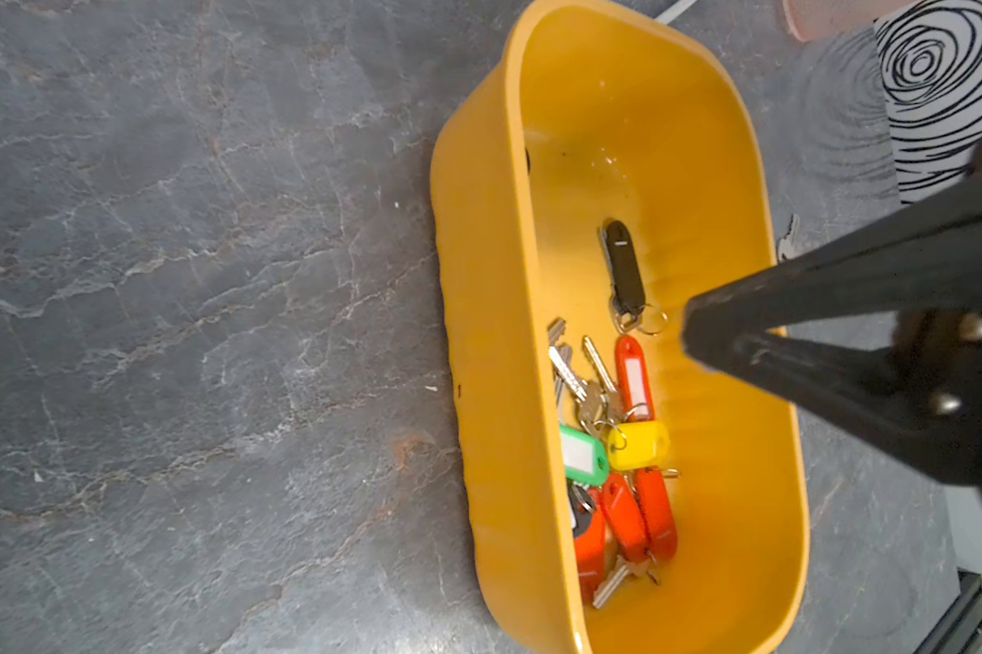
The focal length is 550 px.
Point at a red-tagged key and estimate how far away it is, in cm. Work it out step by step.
Pixel: (630, 354)
Opposite edges: (626, 336), (640, 419)
Apparent span = √((640 - 626)² + (419 - 336)²) = 84 px
Real span ≈ 4.2 cm
Distance = focal length × real span / apparent span = 550 × 4.2 / 84 = 27.5 cm
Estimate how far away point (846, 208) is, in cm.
47.6
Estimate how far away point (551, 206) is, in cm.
26.9
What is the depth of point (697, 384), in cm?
28.6
